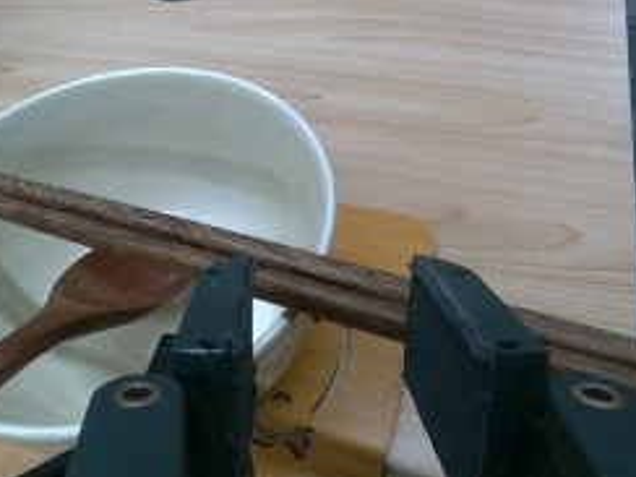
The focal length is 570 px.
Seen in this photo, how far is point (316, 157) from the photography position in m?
0.15

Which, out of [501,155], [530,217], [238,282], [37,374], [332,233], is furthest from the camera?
[501,155]

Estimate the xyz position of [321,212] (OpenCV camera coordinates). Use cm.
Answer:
(0.1, -0.6, 14.5)

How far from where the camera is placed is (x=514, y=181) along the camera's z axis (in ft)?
0.77

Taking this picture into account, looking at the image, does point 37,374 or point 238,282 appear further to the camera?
point 37,374

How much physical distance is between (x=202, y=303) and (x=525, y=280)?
15.2cm

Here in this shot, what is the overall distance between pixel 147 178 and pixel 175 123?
2.5cm

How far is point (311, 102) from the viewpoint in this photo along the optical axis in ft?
0.90

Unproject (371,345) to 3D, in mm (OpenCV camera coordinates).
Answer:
(18, 36, 189)

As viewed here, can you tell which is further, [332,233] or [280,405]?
[280,405]

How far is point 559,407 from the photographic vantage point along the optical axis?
67 mm

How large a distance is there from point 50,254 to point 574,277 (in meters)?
0.18

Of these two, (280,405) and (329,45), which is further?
(329,45)

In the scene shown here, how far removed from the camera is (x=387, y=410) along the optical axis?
175 millimetres

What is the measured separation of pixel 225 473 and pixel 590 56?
0.28 metres

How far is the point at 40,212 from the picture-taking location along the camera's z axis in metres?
0.13

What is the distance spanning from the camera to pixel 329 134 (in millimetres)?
259

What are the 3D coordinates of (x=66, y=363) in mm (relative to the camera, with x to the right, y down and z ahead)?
(-87, 43, 188)

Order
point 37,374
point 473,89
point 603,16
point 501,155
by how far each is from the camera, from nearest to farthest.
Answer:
1. point 37,374
2. point 501,155
3. point 473,89
4. point 603,16

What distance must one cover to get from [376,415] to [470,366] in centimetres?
10.6

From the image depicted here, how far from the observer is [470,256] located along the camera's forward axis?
0.697 ft

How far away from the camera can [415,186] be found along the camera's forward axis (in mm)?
235

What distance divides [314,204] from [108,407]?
0.322 ft
